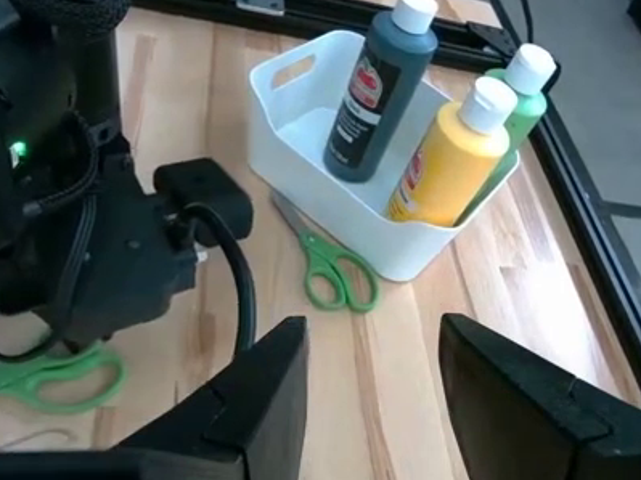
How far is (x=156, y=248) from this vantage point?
0.223 m

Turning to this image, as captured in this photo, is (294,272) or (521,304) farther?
(521,304)

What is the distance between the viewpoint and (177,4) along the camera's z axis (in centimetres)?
54.2

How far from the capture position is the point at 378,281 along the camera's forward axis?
0.411 metres

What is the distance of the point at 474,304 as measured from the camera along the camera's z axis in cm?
42.3

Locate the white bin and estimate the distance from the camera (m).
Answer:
(304, 122), 0.490 m

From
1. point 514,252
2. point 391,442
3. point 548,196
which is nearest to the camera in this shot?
point 391,442

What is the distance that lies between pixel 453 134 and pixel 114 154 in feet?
0.615

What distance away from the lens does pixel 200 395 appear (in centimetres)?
7.1

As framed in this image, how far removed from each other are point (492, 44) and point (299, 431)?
2.179 ft

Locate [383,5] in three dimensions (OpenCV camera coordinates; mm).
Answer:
(77, -285, 643)

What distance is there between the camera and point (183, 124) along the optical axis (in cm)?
45.7

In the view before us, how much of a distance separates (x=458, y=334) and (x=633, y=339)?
1.349 ft

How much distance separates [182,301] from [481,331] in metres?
0.289

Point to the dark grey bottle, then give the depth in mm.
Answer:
(370, 81), 385 mm

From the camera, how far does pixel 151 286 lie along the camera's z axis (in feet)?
0.725

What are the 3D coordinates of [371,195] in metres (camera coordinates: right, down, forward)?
(0.045, -0.039, 0.460)

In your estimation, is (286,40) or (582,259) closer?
(582,259)

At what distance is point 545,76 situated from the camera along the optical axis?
0.346 meters
